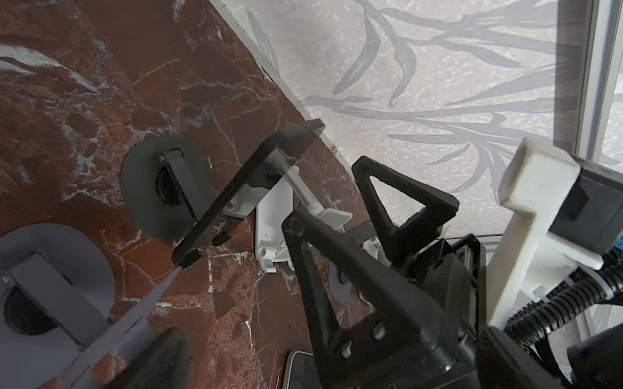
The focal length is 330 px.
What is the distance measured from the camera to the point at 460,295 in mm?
157

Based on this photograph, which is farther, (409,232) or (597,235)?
(409,232)

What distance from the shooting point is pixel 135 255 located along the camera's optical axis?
10.52 inches

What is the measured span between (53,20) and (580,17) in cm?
51.2

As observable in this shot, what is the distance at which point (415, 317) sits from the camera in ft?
0.434

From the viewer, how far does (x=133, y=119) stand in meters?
0.272

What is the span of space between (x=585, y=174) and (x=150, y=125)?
0.980 feet

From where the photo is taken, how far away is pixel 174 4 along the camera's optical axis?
31.5 cm

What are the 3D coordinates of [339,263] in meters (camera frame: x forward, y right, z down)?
(0.152, 0.013, 0.029)

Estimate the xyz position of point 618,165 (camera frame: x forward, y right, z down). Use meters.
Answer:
(0.549, 0.549, -0.049)

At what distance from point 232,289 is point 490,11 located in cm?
41.1

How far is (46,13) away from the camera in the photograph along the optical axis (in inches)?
8.90

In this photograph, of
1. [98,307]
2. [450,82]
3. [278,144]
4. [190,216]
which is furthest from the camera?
[450,82]

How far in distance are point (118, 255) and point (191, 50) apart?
0.634ft

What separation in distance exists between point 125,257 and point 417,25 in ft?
1.265

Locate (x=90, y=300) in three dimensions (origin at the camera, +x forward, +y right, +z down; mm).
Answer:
(238, -147, 65)

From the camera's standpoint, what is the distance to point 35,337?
0.213 m

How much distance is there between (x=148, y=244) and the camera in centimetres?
27.6

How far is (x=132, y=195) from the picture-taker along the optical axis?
26.8cm

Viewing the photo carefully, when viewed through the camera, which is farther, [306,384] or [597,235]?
[306,384]

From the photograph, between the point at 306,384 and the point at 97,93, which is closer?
the point at 97,93

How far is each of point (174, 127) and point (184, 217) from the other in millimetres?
77

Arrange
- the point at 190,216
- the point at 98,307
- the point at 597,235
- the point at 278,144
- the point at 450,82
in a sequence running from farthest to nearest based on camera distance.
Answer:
the point at 450,82 > the point at 190,216 > the point at 98,307 > the point at 278,144 > the point at 597,235
